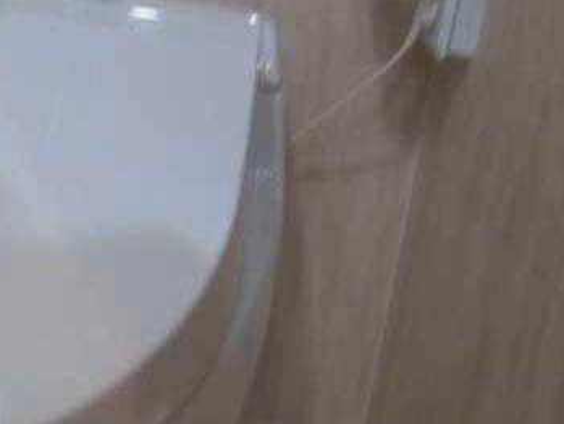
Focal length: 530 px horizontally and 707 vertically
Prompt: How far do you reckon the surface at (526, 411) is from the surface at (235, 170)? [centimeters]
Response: My estimate is 37.9 cm.

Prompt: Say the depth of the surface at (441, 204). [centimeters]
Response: The depth is 87.2 cm.

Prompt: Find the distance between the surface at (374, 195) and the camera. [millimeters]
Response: Its depth is about 891 mm.

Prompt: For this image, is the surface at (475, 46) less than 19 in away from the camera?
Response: no

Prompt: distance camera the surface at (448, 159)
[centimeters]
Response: That's 87.2 cm.

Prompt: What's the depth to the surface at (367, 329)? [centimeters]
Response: I'd estimate 91.5 cm.

